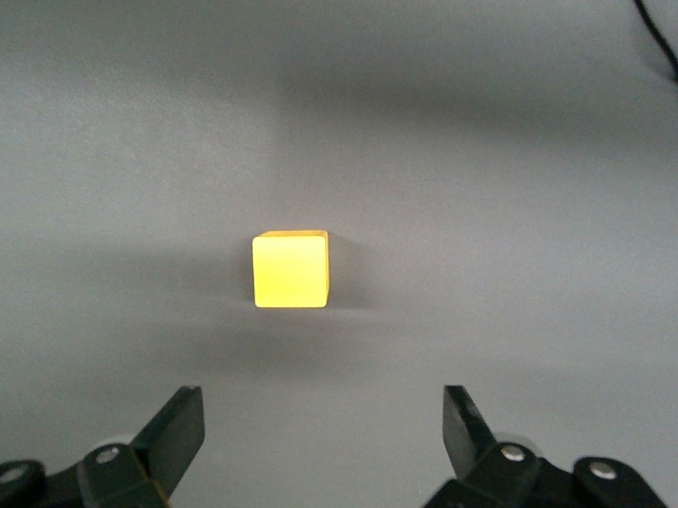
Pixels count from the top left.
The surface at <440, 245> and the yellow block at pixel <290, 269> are 4.9 inches apart.
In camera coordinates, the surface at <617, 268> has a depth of 13.1 inches.
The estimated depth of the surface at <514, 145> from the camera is 12.5 inches.
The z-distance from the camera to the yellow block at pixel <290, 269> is 11.0 inches.
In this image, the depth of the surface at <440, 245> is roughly 13.0 inches.
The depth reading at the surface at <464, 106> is 12.4 inches.
